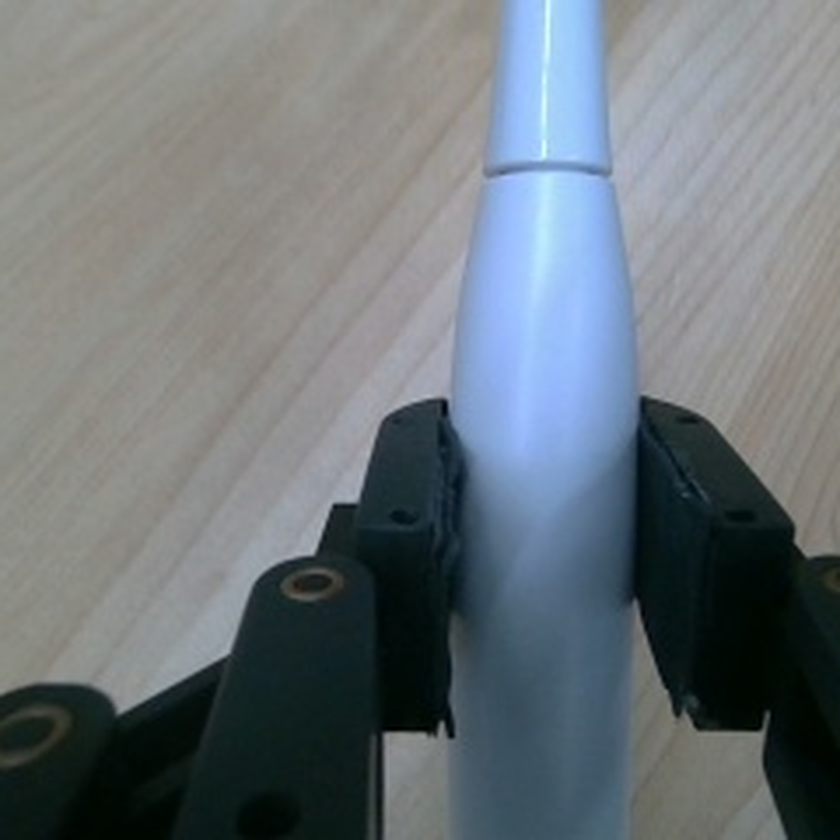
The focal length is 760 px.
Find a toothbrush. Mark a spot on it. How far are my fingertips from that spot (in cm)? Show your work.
Where the fingertips would meet: at (523, 470), depth ≈ 11.4 cm
Toothbrush: at (544, 341), depth ≈ 9.2 cm
Ahead = object depth - fingertip depth = 9.2 - 11.4 = -2.2 cm
Right of the fingertips ≈ 0.1 cm
Down from the fingertips ≈ -1.7 cm
Total distance = √(ahead² + right² + down²) = √((-2.2)² + 0.1² + (-1.7)²) = 2.8 cm
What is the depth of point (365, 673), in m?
0.061
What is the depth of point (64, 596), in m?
0.180
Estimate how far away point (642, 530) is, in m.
0.096
